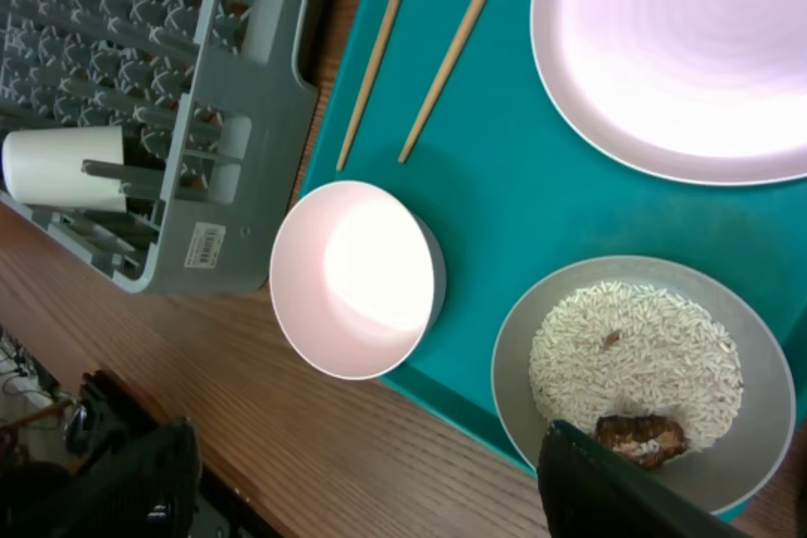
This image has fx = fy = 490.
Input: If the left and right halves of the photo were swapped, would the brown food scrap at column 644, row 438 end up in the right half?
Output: No.
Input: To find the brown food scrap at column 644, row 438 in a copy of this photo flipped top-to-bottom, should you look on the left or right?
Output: Right.
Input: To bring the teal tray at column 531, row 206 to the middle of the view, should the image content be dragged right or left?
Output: Left.
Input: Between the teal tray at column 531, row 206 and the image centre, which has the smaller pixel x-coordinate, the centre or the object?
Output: The centre.
